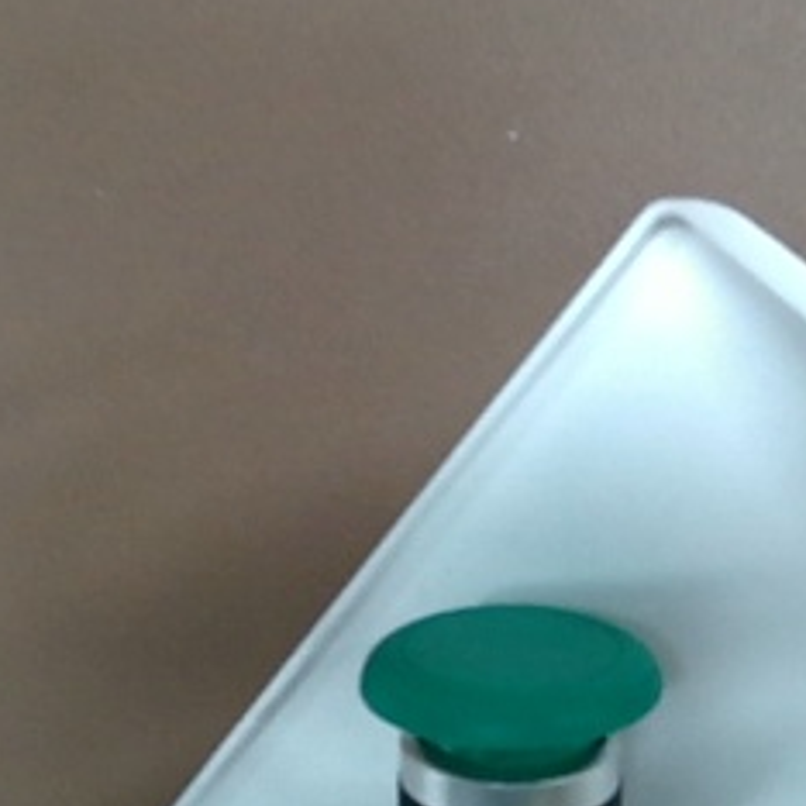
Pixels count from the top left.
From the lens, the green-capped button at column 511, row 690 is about 174 millimeters away.
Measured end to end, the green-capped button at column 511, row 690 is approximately 39 millimeters.
